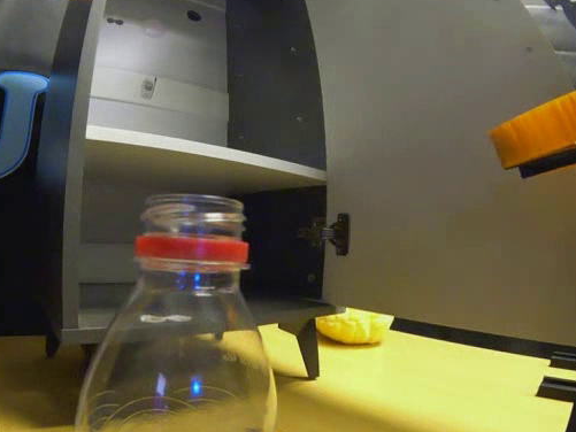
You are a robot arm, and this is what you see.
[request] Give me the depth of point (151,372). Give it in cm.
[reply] 8.3 centimetres
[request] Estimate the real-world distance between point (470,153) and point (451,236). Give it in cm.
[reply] 11.0 centimetres
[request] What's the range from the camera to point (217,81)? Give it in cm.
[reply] 76.2 centimetres
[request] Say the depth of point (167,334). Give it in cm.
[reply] 8.8 centimetres
